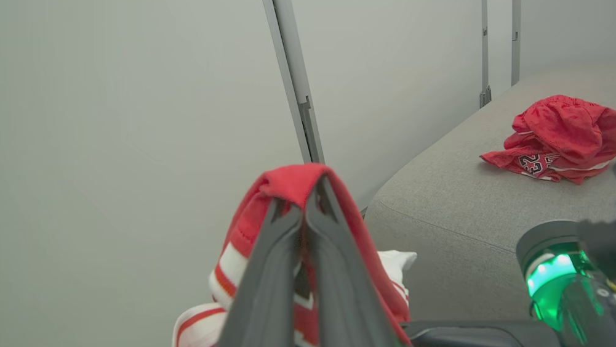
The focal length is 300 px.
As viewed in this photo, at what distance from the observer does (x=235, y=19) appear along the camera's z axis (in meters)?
0.59

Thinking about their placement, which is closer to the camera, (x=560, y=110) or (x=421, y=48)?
(x=560, y=110)

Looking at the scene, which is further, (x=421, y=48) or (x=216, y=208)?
(x=421, y=48)

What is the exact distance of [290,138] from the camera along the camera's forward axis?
751 mm

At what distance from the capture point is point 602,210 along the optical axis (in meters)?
0.37

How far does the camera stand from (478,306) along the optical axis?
42.9cm

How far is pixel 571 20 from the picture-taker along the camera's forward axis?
1.05 metres

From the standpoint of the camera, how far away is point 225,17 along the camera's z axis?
1.905ft

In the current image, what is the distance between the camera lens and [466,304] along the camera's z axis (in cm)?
44.5

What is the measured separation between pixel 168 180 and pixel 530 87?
0.99 m

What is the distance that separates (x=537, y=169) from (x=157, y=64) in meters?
0.65

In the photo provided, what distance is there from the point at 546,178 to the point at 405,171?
0.25 m

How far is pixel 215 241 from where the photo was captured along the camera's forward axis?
0.67m

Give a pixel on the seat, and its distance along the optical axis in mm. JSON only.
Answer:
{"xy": [461, 203], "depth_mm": 476}

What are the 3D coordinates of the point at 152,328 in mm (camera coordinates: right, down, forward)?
(-308, 309, 611)

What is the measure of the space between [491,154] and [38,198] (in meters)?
0.72

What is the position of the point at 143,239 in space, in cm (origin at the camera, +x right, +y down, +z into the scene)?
(-30.5, 12.2, 56.7)
